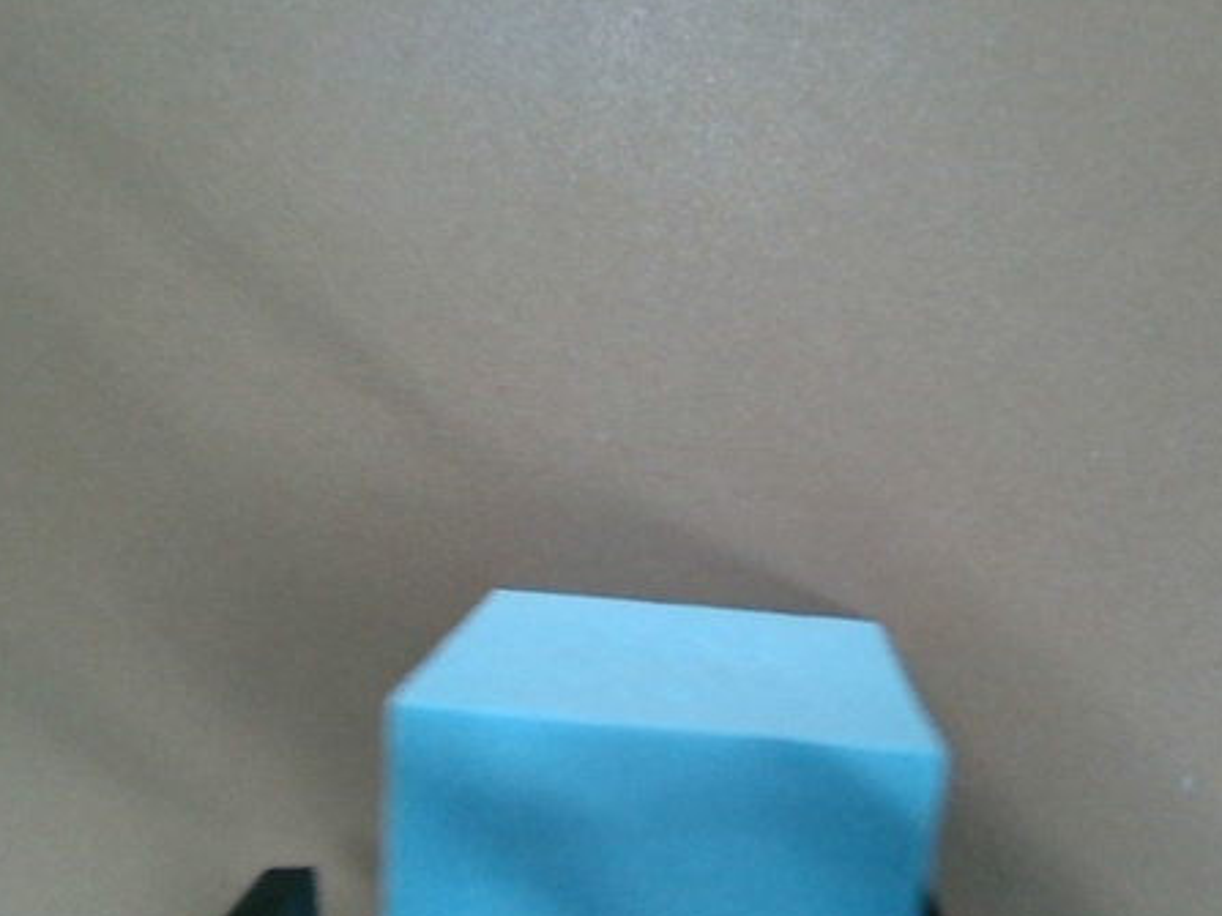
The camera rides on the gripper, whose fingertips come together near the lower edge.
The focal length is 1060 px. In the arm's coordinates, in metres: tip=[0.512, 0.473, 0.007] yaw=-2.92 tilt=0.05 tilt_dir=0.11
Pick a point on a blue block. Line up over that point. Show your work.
Blue block: at (654, 911)
Where the gripper would land: (604, 906)
Error right in the image ≈ 0.011 m
Error up in the image ≈ 0.022 m
Image right, in the arm's axes = (cos(yaw), sin(yaw)) = (cos(-2.92), sin(-2.92)) = (-0.976, -0.220)
Image up, in the arm's axes = (-sin(yaw), cos(yaw)) = (0.220, -0.976)
Move = error right * image right + error up * image up = 0.011 * (-0.976, -0.220) + 0.022 * (0.220, -0.976) = (-0.006, -0.024) m
Goal = tip + move = (0.512, 0.473) + (-0.006, -0.024) = (0.506, 0.449) m
Distance to move = sqrt((-0.006)^2 + (-0.024)^2) = 0.025 m
Lined up before the move (within 0.02 m)? 0.025 >= 0.02, so no
